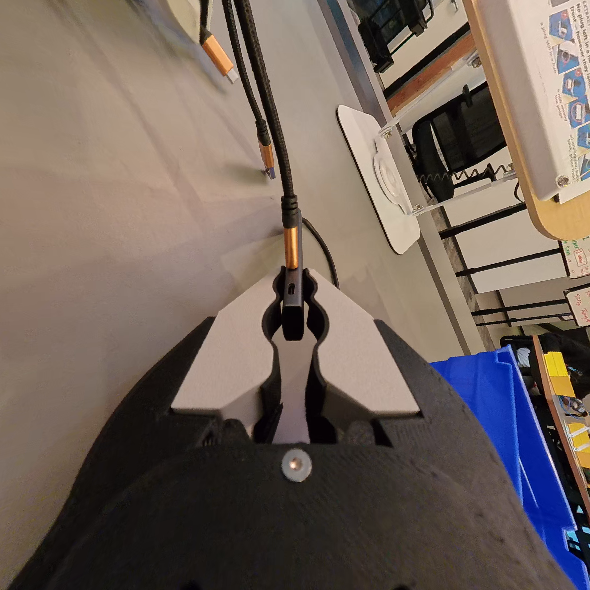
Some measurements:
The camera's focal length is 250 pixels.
Q1. I want to know how far the spot at column 268, row 173 is from the camera.
[A] 97 mm
[B] 202 mm
A1. [B]

Q2. What's the distance to the spot at column 329, row 130 from the camera position?
[A] 597 mm
[B] 308 mm
A2. [B]

Q3. What's the 3D distance the spot at column 266, row 257 to the spot at column 459, row 294?
[A] 1169 mm
[B] 578 mm
A3. [B]

Q4. Say the depth of the spot at column 459, row 294.
[A] 332 mm
[B] 588 mm
A4. [B]

Q5. How far is the spot at column 266, row 257 from me, looking through this camera?
[A] 184 mm
[B] 106 mm
[C] 321 mm
[D] 558 mm
A5. [A]

Q6. Could you tell me how far apart the spot at column 487, row 326 and the spot at column 268, row 173 really are?
[A] 5704 mm
[B] 3028 mm
A6. [A]

Q7. Please identify which of the spot at column 195, row 58 and the spot at column 487, row 326 is nearest the camera.
[A] the spot at column 195, row 58
[B] the spot at column 487, row 326
A7. [A]

